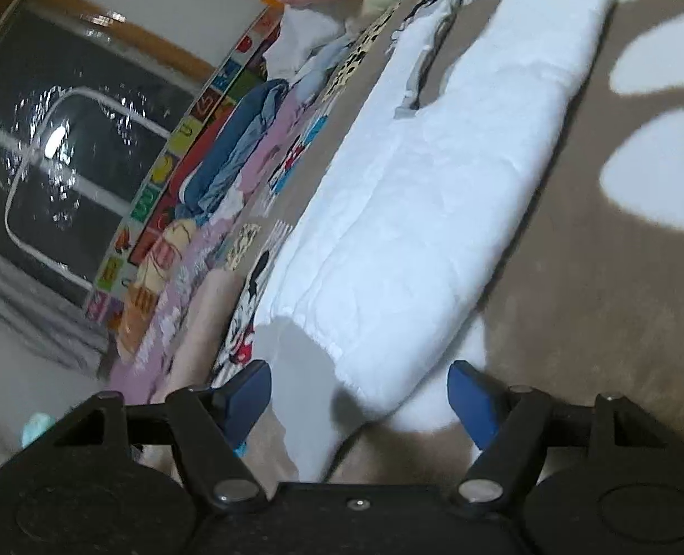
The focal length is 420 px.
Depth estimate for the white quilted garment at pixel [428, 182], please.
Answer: Approx. 20.0cm.
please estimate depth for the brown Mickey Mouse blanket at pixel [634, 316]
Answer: Approx. 9.6cm.
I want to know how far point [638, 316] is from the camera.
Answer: Approx. 9.5cm.
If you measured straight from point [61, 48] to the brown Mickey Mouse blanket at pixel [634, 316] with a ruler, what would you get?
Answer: Approx. 234.6cm.
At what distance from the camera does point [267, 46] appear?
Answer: Approx. 173.8cm.
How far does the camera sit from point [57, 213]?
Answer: Approx. 159.2cm.
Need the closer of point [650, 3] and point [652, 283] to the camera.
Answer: Point [652, 283].
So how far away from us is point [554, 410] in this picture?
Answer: Approx. 8.7cm.
